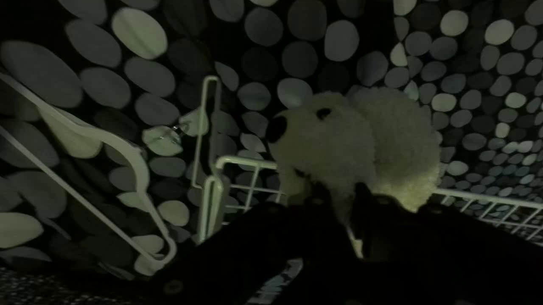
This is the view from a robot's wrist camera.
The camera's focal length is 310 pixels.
**Which is the closer of the two, the white teddy at (327, 144) or the surface at (127, 262)?**
The white teddy at (327, 144).

**The surface at (127, 162): more than 810 millimeters from the lens or not? Reply YES or NO.**
NO.

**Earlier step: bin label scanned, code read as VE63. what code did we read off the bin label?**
VE63

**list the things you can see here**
A pale stuffed animal, white wire parts with a grid, dark gripper fingers and a dark spotted surface.

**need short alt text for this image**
Dim view of a robot gripper at a pale plush toy beside white wire parts, against a dark spotted background.

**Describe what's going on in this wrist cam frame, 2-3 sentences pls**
A pale plush animal with a dark nose is right in front of the dark gripper fingers, in a dimly lit scene. White coated wire parts, including a grid, sit around and below it. The backdrop is a dark surface covered in grey and whitish oval spots.

**Distance, the white teddy at (327, 144) to the surface at (104, 115) in millimeters? A rough figure will do.**
367 millimeters.

